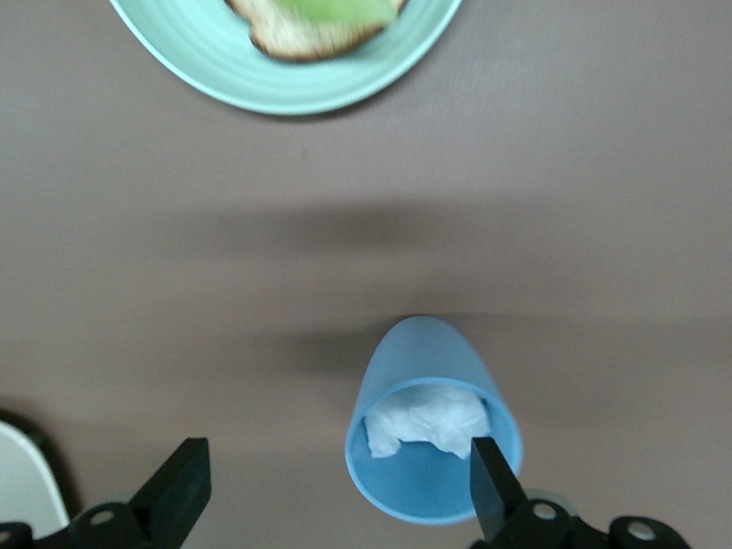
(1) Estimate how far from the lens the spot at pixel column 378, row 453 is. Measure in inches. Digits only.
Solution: 9.3
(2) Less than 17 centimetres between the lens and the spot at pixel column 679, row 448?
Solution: no
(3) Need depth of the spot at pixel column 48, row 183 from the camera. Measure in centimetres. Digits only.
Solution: 28.0
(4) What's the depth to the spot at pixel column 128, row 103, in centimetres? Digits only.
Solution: 26.3
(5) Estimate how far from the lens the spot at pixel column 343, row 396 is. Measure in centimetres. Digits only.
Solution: 31.4
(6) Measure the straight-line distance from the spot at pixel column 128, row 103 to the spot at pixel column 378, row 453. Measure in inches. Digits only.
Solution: 9.8
